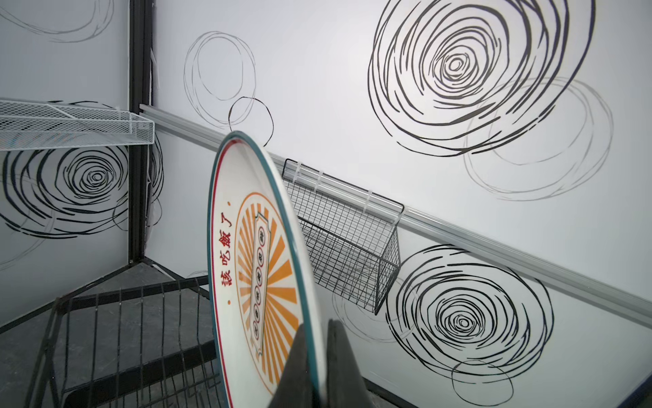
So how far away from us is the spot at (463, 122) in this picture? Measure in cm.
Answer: Approximately 41 cm.
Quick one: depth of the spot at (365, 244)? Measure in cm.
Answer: Approximately 49 cm.
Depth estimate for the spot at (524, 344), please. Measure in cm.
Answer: Approximately 47 cm.
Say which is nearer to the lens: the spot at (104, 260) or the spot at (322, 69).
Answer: The spot at (322, 69).
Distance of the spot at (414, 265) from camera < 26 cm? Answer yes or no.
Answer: No.
